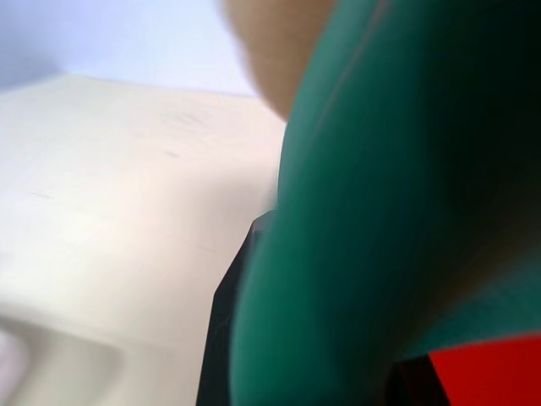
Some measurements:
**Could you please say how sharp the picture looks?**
Mostly blurry and out of focus.

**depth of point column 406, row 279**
6.7 centimeters

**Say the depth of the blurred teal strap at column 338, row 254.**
6.6 centimeters

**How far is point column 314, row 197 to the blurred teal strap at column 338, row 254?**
1.5 centimeters

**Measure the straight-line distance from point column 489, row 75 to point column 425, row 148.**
1.8 centimeters

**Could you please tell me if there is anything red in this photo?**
Yes, there is.

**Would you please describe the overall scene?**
A large, blurry green-teal object fills much of the right side, with a tan shape above it and black and bright red parts near the bottom. Behind it is a pale cream surface, with a bluish-white area beyond it at the top left.

